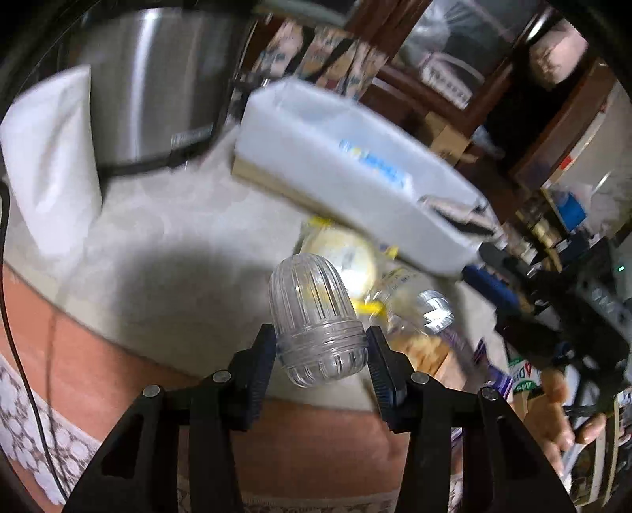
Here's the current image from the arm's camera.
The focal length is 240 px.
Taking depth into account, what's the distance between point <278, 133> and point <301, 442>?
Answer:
Roughly 239 mm.
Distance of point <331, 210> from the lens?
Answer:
Roughly 230 mm.
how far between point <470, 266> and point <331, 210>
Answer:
Roughly 136 mm.
